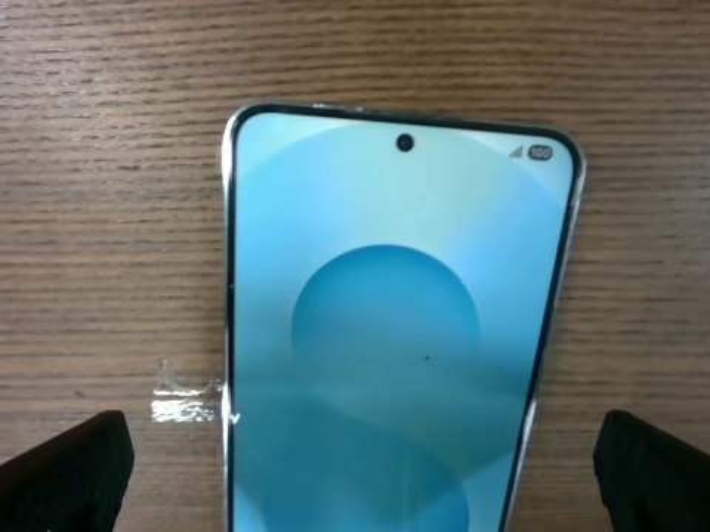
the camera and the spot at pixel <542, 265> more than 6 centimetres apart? yes
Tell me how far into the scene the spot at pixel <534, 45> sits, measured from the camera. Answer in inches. 3.9 inches
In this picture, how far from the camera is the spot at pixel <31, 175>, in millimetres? 110 millimetres
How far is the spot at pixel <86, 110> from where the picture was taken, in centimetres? 10.6 centimetres
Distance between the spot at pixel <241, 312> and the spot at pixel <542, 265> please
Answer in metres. 0.068 metres
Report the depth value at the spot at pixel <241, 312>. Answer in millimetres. 109 millimetres
